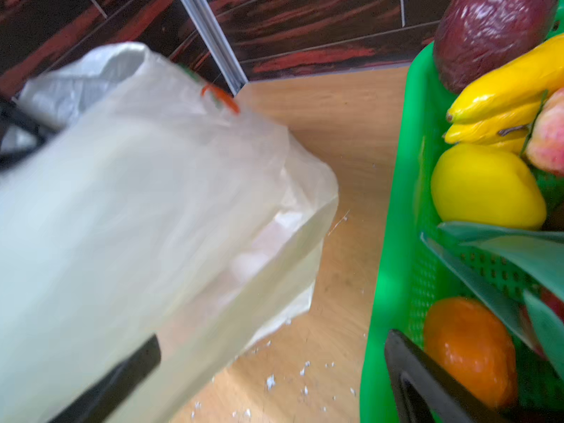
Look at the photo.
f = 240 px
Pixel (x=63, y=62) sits 43.2 centimeters from the camera.
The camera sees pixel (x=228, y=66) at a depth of 66.8 centimeters.
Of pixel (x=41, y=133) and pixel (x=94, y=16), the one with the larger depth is pixel (x=94, y=16).
